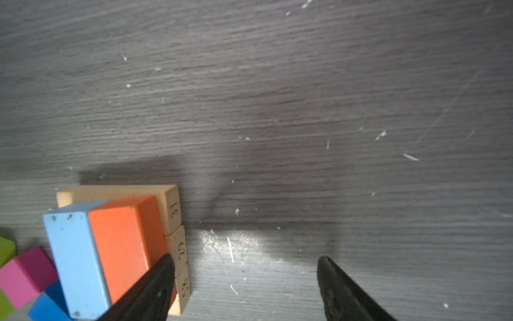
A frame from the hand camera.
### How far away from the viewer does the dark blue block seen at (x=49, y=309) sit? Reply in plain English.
The range from the camera to the dark blue block seen at (x=49, y=309) is 13.1cm.

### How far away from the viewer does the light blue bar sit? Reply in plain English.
The range from the camera to the light blue bar is 9.8cm.

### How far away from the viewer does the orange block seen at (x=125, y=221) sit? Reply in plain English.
The range from the camera to the orange block seen at (x=125, y=221) is 9.2cm.

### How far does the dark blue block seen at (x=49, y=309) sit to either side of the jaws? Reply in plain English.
Seen from the wrist camera, the dark blue block seen at (x=49, y=309) is offset from the fingertips by 14.4cm left.

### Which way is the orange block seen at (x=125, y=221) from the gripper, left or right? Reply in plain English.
To center on the orange block seen at (x=125, y=221), the arm must translate left.

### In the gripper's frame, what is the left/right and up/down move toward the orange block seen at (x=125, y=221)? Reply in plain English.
The sideways and vertical offset from the gripper's axis to the orange block seen at (x=125, y=221) is 6.1cm left and 2.0cm up.

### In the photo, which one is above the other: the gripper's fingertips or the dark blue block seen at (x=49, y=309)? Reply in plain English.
The gripper's fingertips appear above the dark blue block seen at (x=49, y=309) in the photo.

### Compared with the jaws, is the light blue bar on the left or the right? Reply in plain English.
To line up with the light blue bar, the gripper must shift left.

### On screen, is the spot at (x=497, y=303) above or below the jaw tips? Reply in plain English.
The spot at (x=497, y=303) appears below the jaw tips in the shot.

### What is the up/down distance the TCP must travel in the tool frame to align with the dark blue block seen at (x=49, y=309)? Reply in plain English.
In the wrist view, the vertical jog that puts the tool tip in line with the dark blue block seen at (x=49, y=309) is 6.2cm down.

